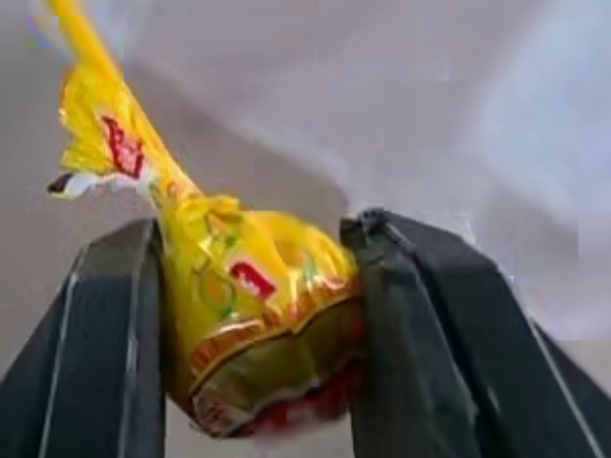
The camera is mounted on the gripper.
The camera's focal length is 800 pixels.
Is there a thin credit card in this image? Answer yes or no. No
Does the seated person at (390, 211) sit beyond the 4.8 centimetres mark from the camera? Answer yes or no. Seated person not visible
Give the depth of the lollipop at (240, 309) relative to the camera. About 8.0 centimetres
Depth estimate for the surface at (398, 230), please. About 8.9 centimetres
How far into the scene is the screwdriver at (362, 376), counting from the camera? No screwdriver in view
